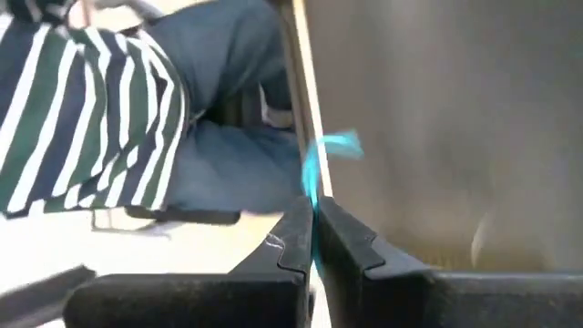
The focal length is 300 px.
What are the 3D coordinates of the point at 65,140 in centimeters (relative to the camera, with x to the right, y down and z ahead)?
(-32.4, -3.5, 41.8)

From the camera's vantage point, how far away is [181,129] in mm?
601

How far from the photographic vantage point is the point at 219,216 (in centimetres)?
68.4

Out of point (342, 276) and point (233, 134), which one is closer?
point (342, 276)

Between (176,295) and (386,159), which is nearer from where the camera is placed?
(176,295)

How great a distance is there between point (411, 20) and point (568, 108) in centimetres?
13.8

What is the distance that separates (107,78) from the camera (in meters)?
0.461

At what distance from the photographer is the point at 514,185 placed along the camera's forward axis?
237 mm

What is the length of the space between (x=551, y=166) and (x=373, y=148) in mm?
136

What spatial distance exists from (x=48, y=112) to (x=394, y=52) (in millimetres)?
442

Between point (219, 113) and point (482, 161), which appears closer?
point (482, 161)

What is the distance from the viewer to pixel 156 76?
1.756 feet

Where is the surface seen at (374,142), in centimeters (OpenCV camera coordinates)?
(7.9, -2.1, 28.1)

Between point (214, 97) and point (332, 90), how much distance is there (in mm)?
407

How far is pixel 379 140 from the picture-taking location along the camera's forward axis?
0.280 m

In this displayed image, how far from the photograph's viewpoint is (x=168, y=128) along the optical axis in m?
0.576

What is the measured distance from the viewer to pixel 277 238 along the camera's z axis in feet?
0.235

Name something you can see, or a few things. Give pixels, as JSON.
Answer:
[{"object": "blue rubber band", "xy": [330, 145]}]
